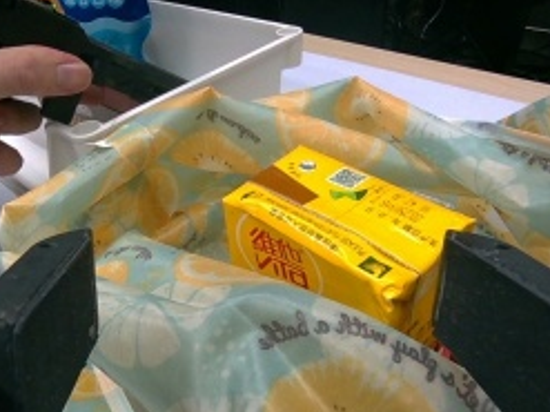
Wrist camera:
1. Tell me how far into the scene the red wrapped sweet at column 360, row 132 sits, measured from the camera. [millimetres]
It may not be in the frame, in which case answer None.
None
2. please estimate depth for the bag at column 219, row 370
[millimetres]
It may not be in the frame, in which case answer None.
108 mm
